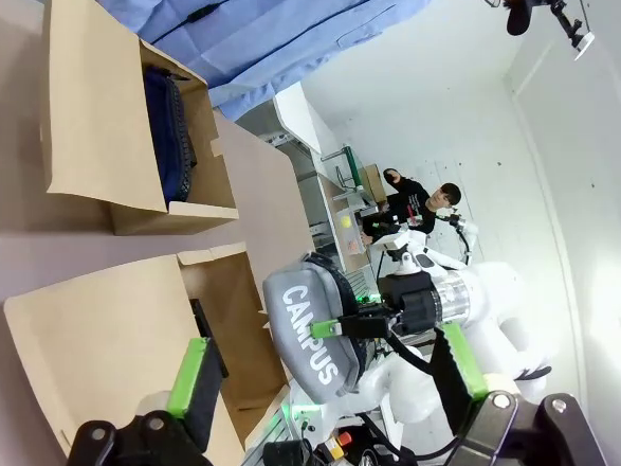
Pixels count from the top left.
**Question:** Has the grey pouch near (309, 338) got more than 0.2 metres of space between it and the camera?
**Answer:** yes

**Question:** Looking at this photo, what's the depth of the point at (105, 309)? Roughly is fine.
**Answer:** 29 centimetres

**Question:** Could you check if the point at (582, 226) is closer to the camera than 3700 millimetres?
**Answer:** yes

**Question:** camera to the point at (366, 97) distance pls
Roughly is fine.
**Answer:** 321 centimetres

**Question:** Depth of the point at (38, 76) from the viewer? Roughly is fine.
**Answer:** 34 centimetres

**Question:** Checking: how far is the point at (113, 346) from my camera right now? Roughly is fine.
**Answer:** 28 centimetres

